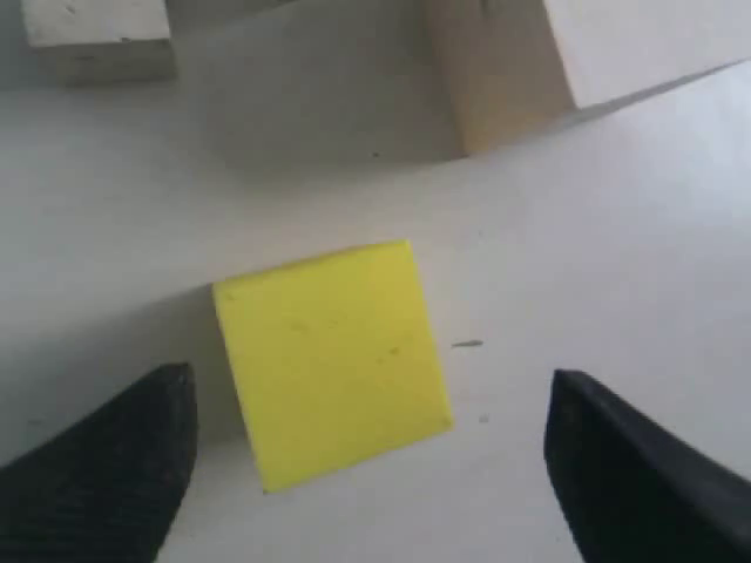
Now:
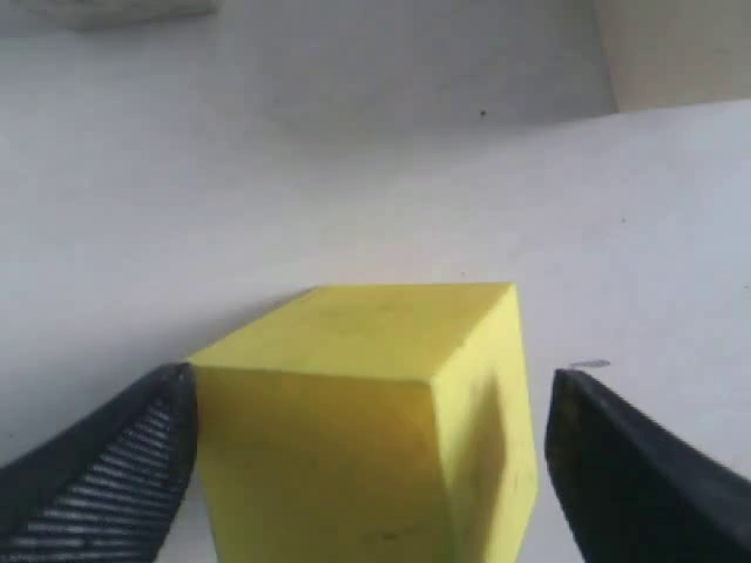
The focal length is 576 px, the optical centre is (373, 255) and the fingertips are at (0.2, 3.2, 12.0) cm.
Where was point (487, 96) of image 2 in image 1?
[376, 143]
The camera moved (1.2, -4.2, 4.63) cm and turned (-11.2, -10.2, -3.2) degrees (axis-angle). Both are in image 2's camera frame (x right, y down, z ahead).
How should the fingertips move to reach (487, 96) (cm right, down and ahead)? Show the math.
Match in image 1: (376, 143)
Lens distortion: small
Corrected for the turn = (376, 143) rotated by (11.2, 10.2, 3.2) degrees = (494, 20)
Shift in y = 20 - 96 = -76 px
Pixels from centre = 20 - 255 = -235 px
Depth = (focal length · move down - pixels from centre · move ahead) / shift = (576 · (-4.2) - (-235) · 4.63) / (-76) = (-2419.2 - (-1088.05)) / (-76) = -1331.15 / (-76) = 17.5 cm
Right of the camera = (x - centre x) · depth / focal length = (487 - 373) · 17.5 / 576 = 3.5 cm
Down from the camera = (y - centre y) · depth / focal length = (96 - 255) · 17.5 / 576 = -4.8 cm
Offset = (right, down, depth) - fingertips = (3.5, -4.8, 17.5) - (0.2, 3.2, 12.0) = (3.3, -8.0, 5.5) cm
Between the fingers? no
